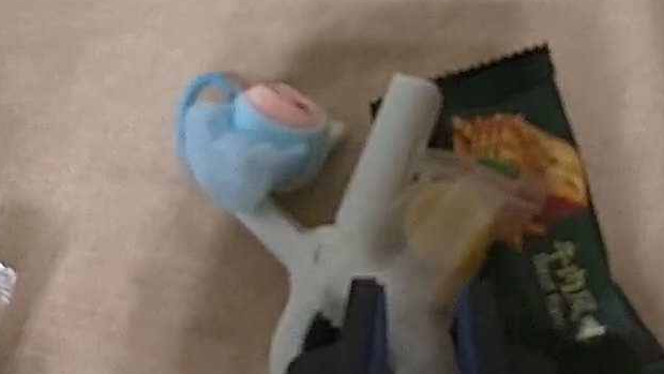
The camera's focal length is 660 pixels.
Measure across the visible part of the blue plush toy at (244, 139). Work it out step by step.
True span ≈ 3.3 cm
Edges: (204, 192), (285, 86)
Apparent span = √((285 - 204)² + (192 - 86)²) = 133 px
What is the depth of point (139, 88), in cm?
20.0
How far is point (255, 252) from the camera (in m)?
0.165
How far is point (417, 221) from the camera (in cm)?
13.7
